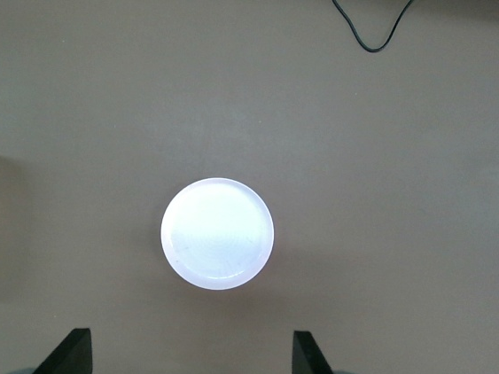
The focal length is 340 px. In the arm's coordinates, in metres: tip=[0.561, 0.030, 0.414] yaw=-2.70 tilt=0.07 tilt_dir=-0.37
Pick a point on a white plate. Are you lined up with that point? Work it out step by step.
White plate: at (216, 229)
Spot straight below the gripper: (221, 233)
Offset right in the image ~ -0.008 m
Offset up in the image ~ 0.007 m
Image right, in the arm's axes = (cos(yaw), sin(yaw)) = (cos(-2.70), sin(-2.70)) = (-0.904, -0.427)
Image up, in the arm's axes = (-sin(yaw), cos(yaw)) = (0.427, -0.904)
Move = offset right * image right + offset up * image up = -0.008 * (-0.904, -0.427) + 0.007 * (0.427, -0.904) = (0.010, -0.003) m
New position = tip + move = (0.561, 0.030) + (0.010, -0.003) = (0.571, 0.027) m
Length of the move = sqrt(0.010**2 + (-0.003)**2) = 0.010 m
Lined up (within 0.02 m)? 0.010 < 0.02, so yes
